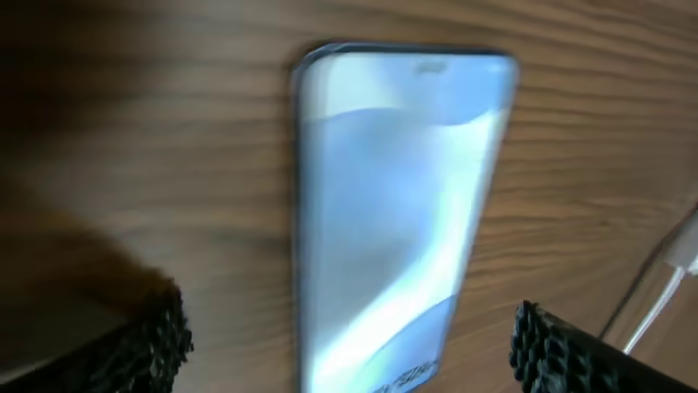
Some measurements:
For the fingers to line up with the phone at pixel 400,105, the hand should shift 1.5 centimeters right.
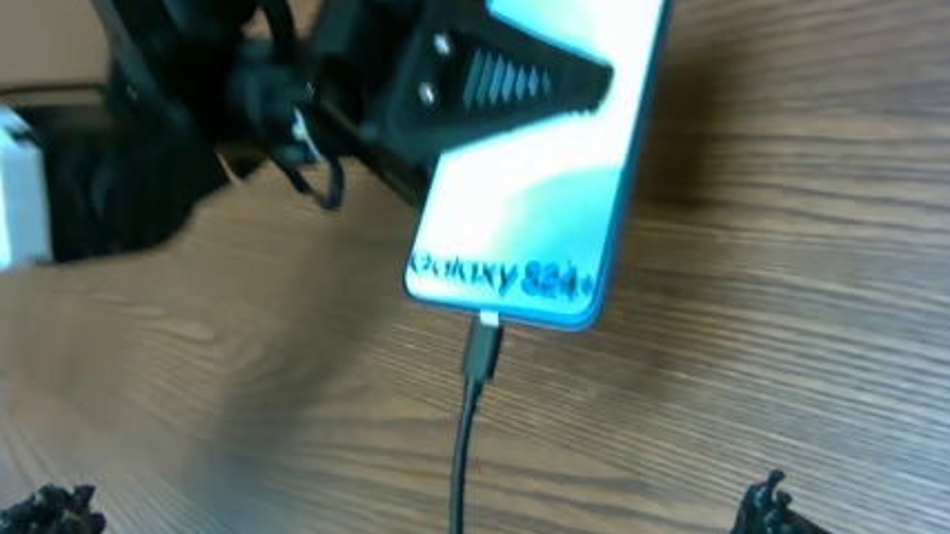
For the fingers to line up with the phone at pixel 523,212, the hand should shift 3.5 centimeters right.
